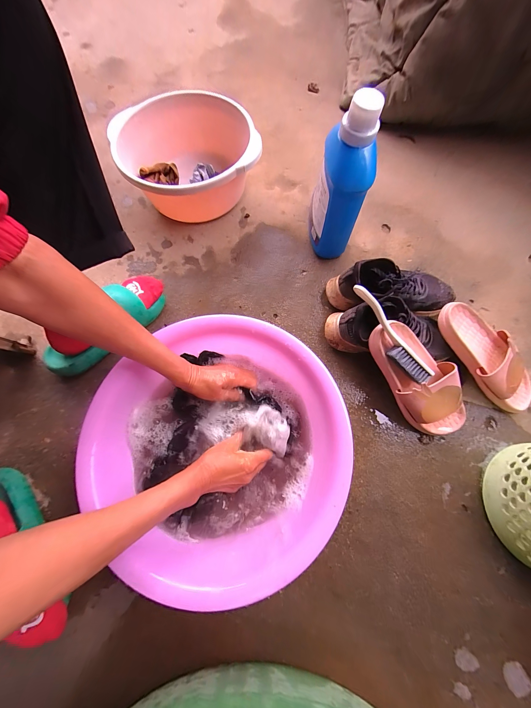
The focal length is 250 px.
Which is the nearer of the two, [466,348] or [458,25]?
[466,348]

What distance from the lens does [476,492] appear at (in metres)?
0.453

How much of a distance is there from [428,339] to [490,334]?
0.413 ft

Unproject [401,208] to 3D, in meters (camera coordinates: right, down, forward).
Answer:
(0.352, -0.377, 0.650)

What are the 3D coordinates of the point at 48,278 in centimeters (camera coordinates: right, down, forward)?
(-22.2, -7.7, 25.7)

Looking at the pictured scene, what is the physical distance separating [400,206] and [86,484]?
0.871m

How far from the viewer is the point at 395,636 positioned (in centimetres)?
38.9

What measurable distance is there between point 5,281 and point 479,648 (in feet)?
2.599

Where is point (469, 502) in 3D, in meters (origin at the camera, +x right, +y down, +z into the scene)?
(0.364, 0.264, 0.447)

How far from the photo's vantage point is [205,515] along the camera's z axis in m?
0.388

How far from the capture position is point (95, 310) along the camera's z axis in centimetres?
29.8

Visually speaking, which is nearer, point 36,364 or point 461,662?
point 461,662

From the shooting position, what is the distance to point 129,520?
0.274 meters

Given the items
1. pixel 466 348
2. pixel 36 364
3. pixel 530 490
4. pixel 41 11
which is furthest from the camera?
pixel 36 364

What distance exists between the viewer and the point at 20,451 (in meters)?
0.470

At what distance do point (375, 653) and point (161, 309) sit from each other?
0.697 meters

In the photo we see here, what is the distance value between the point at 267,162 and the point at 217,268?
0.363 m

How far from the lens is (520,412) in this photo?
496 millimetres

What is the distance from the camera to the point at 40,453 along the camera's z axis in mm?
469

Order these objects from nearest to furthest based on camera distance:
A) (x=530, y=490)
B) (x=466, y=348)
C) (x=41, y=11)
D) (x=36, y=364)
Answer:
(x=41, y=11) → (x=530, y=490) → (x=466, y=348) → (x=36, y=364)

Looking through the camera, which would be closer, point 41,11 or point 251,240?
point 41,11

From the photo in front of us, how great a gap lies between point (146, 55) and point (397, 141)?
860 millimetres

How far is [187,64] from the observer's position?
919 millimetres
